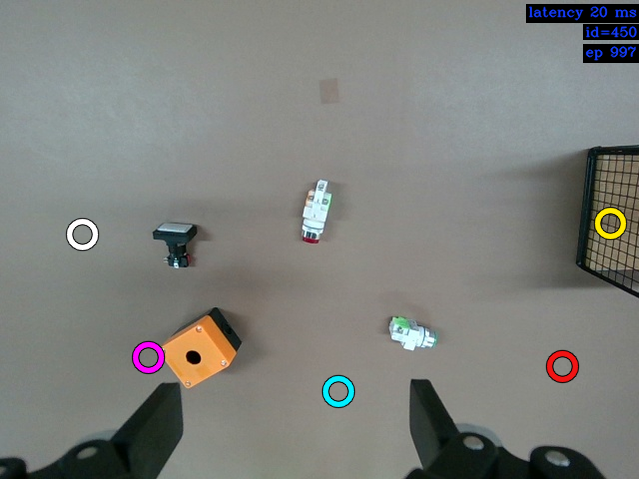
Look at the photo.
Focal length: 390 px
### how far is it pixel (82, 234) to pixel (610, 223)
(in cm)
71.2 centimeters

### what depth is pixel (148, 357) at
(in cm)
60.6 centimeters

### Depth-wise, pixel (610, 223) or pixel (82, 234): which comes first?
Pixel (610, 223)

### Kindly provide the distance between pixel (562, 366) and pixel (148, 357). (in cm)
62.5 centimeters

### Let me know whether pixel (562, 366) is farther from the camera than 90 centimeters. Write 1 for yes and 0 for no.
0

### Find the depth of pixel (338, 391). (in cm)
59.5 centimeters

